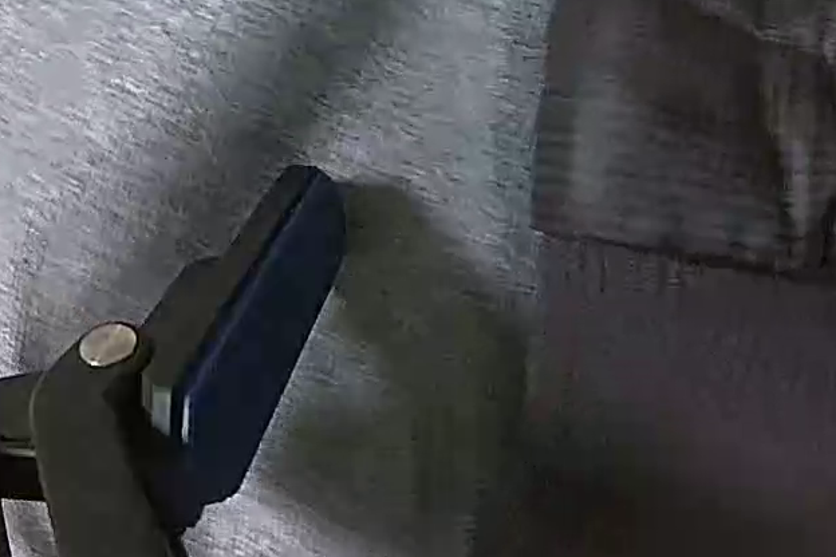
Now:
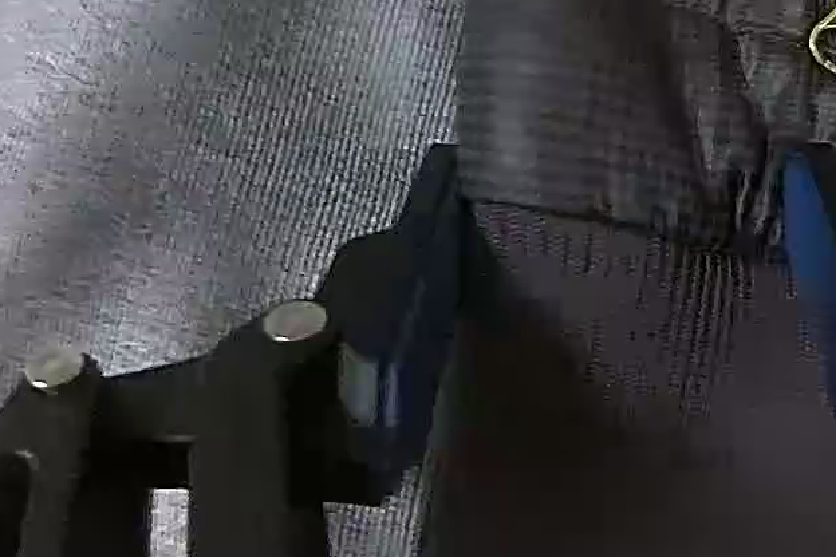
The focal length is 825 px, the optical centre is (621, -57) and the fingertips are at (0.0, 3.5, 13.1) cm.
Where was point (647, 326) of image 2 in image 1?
[745, 364]
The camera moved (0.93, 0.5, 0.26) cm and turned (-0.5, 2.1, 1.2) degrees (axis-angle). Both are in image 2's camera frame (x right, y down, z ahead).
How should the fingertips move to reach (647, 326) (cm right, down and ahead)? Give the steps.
Match in image 1: (745, 364)
Lens distortion: too large to triangulate
Depth by eye ≈ 9.9 cm
Right of the camera ≈ 0.3 cm
Down from the camera ≈ 5.0 cm
Offset = (right, down, depth) - fingertips = (0.3, 5.0, 9.9) - (0.0, 3.5, 13.1) = (0.3, 1.5, -3.2) cm
Between the fingers? maybe
